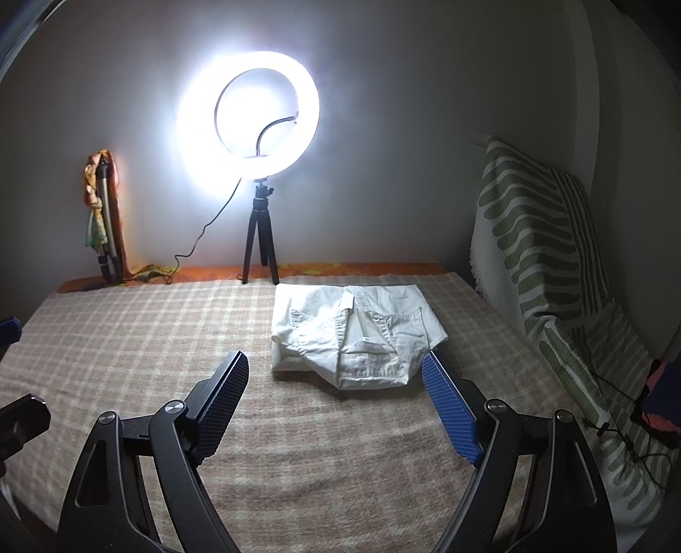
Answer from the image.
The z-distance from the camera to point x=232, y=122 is 43 centimeters.
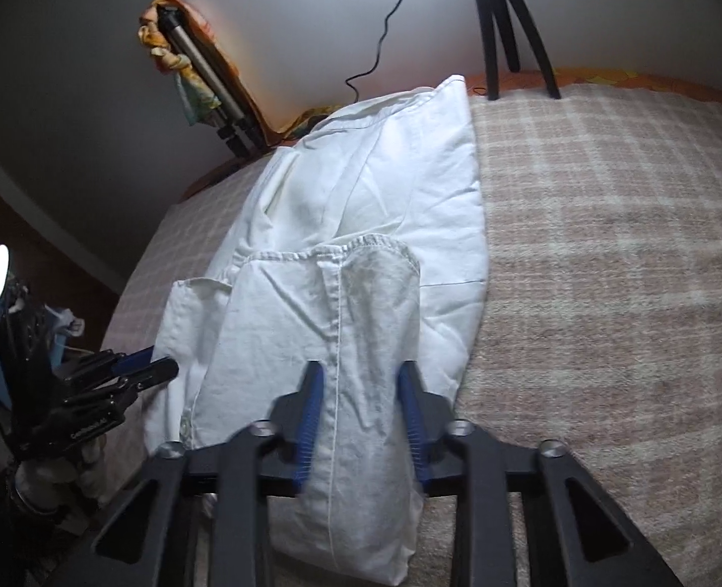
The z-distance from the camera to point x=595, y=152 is 17 centimeters.
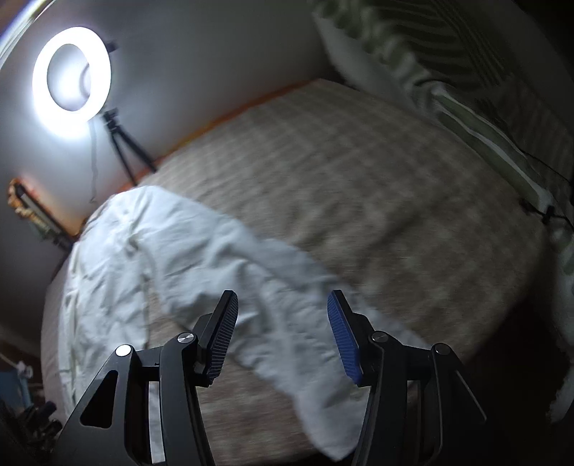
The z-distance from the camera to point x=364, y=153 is 25 centimeters.
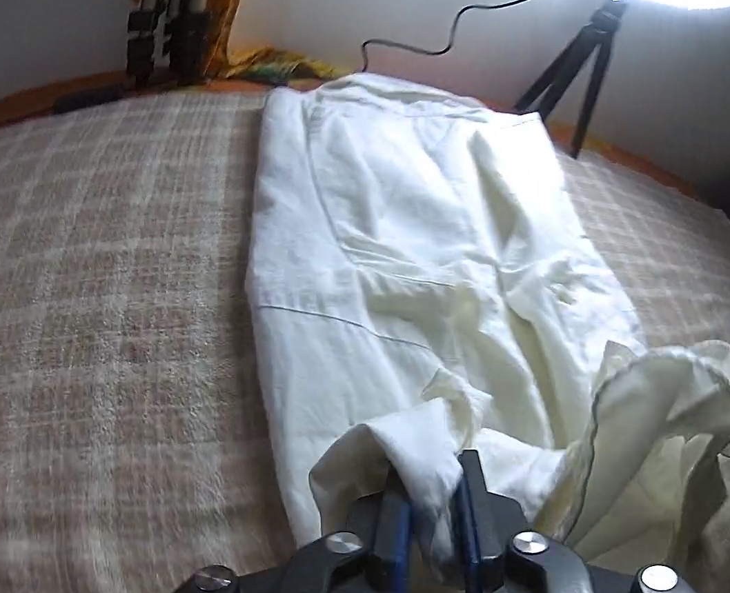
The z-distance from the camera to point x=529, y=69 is 43 centimeters.
